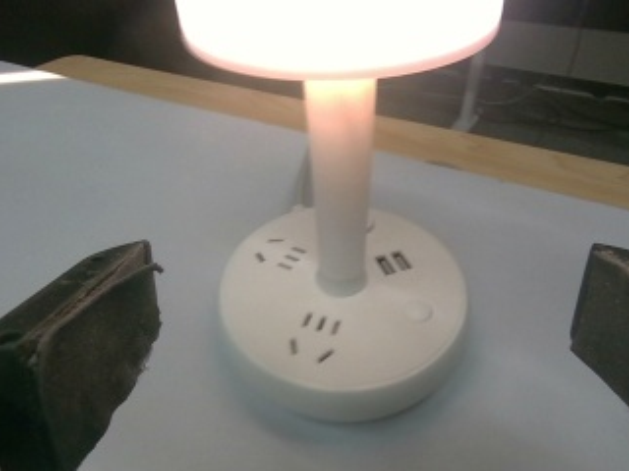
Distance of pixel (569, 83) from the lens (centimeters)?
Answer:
170.2 cm
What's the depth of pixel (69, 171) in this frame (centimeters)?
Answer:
33.2 cm
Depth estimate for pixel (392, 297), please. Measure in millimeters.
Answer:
190 mm
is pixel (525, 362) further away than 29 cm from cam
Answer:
No
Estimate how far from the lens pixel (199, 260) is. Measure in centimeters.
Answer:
25.5 cm
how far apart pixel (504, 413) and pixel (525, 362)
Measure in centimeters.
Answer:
3.0 cm
